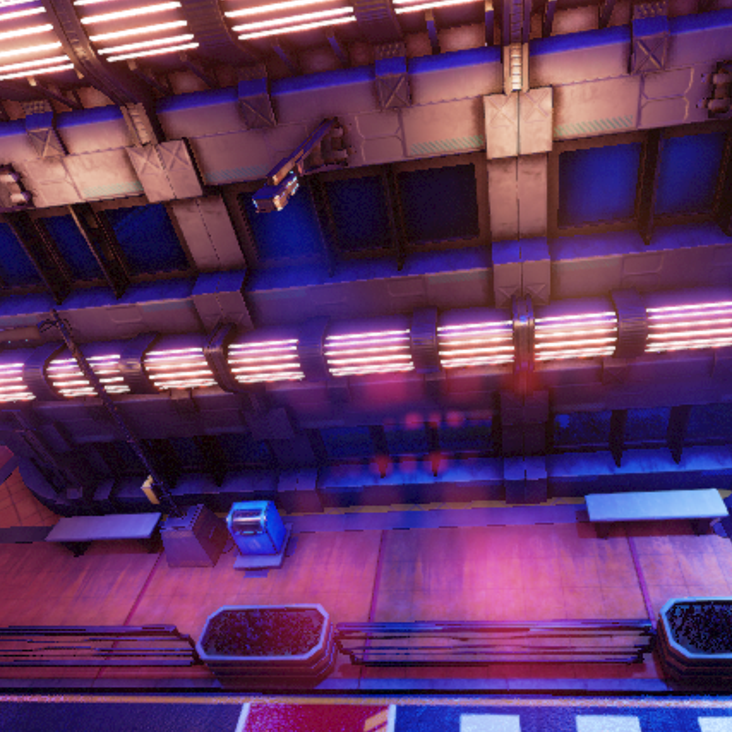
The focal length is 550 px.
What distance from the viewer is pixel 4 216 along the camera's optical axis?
982cm

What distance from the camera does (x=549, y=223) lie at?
28.7 feet

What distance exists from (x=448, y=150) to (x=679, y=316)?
412 cm

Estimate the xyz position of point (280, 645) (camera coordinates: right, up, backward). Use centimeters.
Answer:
(-141, -468, -881)

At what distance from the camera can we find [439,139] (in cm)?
791

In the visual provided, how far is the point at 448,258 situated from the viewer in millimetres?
9111

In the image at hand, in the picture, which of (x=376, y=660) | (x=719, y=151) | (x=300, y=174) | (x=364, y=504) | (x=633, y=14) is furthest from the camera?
(x=364, y=504)

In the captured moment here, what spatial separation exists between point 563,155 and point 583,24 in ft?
5.52

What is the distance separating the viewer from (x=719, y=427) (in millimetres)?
10470

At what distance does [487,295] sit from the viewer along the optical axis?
901 centimetres

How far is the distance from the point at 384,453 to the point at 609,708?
6.44 meters

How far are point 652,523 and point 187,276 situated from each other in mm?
9973

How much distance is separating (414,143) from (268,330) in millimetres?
3868

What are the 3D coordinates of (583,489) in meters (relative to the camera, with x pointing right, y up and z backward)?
(4.65, -2.63, -10.99)

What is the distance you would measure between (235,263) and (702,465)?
9690mm

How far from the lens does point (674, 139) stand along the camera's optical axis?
315 inches

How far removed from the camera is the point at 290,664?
8699 millimetres

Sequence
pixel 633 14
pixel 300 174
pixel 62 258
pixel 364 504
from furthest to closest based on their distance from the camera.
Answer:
pixel 364 504, pixel 62 258, pixel 633 14, pixel 300 174

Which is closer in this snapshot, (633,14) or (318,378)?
(633,14)

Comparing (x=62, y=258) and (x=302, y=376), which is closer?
(x=302, y=376)

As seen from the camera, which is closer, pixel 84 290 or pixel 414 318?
pixel 414 318

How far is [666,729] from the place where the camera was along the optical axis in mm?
7230

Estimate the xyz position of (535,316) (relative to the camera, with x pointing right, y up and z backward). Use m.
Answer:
(2.69, 0.74, -8.53)
